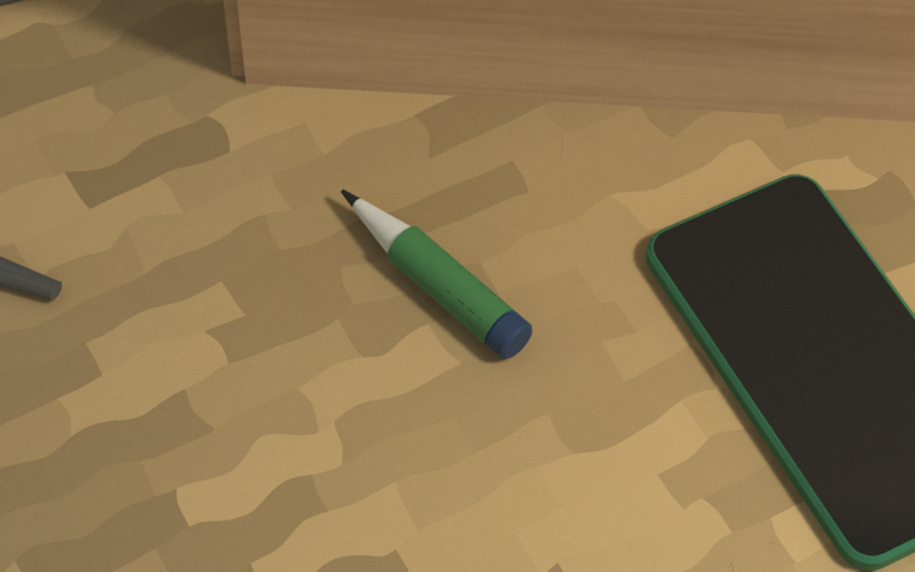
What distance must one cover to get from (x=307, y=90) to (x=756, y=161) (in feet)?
0.535

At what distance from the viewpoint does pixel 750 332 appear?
0.797m

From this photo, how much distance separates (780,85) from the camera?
84.3 centimetres

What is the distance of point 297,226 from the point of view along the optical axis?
0.829 metres

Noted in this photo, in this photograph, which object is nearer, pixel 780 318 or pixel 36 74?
pixel 780 318

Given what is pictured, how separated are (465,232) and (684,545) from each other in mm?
139

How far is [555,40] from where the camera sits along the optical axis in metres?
0.830

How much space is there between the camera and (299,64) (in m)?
0.851

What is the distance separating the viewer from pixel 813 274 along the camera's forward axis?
81.0 cm

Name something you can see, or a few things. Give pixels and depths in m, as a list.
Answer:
- phone (807, 353): 0.793 m

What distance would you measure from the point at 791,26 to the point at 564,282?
0.117 m

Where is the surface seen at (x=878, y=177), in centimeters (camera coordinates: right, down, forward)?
(14.9, -3.8, 84.2)

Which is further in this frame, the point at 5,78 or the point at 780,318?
the point at 5,78

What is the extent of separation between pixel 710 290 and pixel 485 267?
77 millimetres

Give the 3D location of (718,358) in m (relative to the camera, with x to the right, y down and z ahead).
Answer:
(0.087, 0.024, 0.793)

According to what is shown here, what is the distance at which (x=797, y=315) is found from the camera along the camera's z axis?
80.1 cm

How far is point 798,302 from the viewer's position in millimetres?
804
